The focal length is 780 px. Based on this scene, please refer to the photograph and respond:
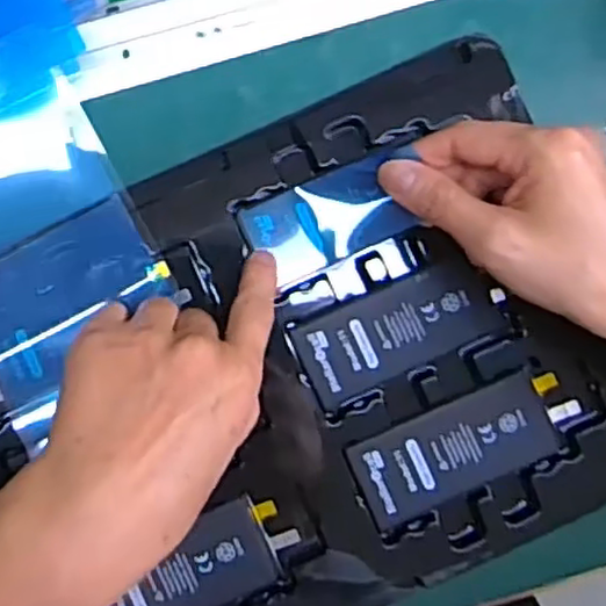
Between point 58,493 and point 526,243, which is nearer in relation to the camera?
point 58,493

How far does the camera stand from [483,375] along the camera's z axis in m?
0.401

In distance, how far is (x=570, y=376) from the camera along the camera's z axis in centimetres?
40.7

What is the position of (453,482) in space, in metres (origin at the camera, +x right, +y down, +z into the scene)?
(0.069, 0.084, 0.399)

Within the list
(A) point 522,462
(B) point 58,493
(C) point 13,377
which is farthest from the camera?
(A) point 522,462

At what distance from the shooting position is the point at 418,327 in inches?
15.57

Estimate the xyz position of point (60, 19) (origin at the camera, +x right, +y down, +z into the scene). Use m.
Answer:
(-0.113, -0.133, 0.343)

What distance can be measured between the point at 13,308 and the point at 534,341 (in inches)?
9.95

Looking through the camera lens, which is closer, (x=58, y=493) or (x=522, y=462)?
(x=58, y=493)

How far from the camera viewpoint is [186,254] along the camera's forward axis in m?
0.378

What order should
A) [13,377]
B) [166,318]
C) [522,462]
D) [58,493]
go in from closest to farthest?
[58,493], [166,318], [13,377], [522,462]

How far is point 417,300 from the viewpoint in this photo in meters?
0.396

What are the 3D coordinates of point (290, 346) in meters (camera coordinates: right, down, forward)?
(-0.007, 0.020, 0.385)

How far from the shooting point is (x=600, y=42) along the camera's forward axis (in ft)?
1.421

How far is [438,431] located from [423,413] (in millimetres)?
11

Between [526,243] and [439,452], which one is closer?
[526,243]

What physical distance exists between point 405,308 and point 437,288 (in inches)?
0.72

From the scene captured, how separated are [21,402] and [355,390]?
6.35 inches

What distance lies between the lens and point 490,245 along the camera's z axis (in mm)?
342

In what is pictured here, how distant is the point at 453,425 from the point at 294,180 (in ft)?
0.462

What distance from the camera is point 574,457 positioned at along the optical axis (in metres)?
0.406

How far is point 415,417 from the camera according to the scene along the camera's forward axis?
39.8 centimetres

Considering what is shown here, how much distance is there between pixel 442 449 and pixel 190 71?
0.227 meters
